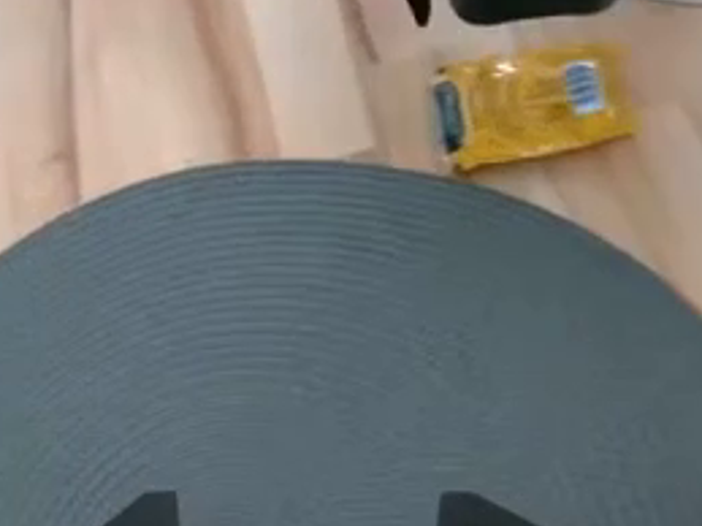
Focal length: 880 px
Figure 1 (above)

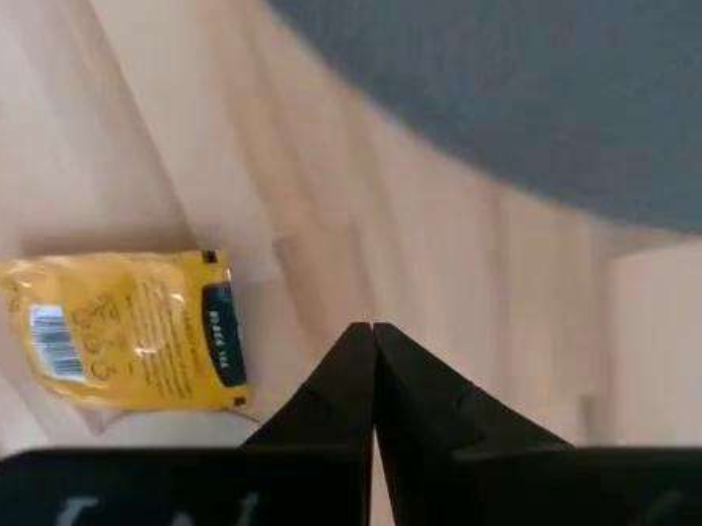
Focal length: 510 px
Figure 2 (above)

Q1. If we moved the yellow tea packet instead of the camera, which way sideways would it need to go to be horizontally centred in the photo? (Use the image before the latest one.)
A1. left

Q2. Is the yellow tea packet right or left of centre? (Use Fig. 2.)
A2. left

